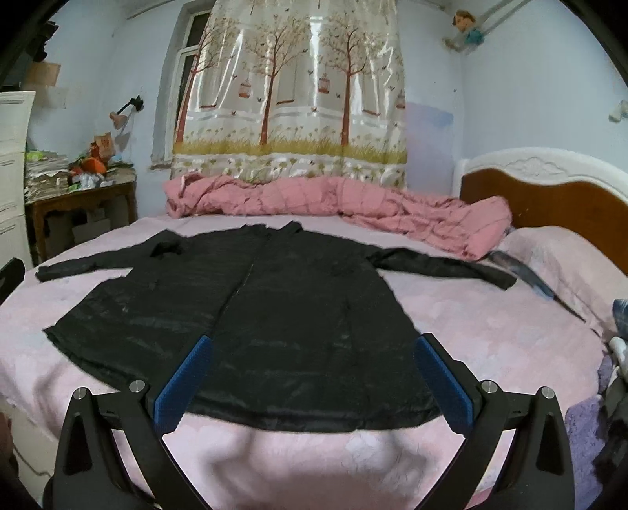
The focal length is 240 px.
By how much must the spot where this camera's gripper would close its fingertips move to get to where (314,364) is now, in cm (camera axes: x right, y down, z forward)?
(0.1, 7.1, 11.4)

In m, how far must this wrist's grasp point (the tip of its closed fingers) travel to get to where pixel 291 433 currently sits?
0.123

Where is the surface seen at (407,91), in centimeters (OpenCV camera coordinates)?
(65.0, -119.6, 125.3)

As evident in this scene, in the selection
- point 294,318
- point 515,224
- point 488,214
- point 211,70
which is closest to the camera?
point 294,318

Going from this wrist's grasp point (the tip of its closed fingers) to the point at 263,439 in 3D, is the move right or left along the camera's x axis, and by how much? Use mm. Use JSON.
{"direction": "left", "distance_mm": 44}

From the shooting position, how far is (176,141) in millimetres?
1200

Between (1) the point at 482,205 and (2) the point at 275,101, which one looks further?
(2) the point at 275,101

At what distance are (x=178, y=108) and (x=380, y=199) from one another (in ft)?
5.513

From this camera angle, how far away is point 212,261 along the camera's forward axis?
510 millimetres

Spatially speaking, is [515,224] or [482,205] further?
[515,224]

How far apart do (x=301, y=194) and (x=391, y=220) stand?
47.9cm

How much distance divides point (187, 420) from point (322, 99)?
1524mm

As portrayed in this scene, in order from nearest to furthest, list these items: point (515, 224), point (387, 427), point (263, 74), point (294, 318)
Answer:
point (387, 427), point (294, 318), point (515, 224), point (263, 74)

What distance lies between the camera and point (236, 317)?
0.314 metres

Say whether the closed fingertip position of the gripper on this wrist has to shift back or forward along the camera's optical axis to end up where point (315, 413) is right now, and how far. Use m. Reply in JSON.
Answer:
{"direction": "forward", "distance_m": 0.053}

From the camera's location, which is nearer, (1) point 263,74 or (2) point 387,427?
(2) point 387,427

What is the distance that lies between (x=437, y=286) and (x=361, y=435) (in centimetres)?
40.7

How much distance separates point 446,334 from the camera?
0.310 meters

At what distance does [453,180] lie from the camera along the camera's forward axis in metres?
1.453

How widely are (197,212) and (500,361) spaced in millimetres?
1300

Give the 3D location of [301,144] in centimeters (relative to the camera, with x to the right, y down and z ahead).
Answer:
(-6.7, -69.3, 127.4)

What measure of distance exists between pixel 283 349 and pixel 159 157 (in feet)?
6.100

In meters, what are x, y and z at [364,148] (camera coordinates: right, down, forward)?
(0.319, -0.717, 1.351)

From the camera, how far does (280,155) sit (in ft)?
4.313

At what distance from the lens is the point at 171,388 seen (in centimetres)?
6.6

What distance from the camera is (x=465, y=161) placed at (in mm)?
1329

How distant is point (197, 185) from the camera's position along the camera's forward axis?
1112 millimetres
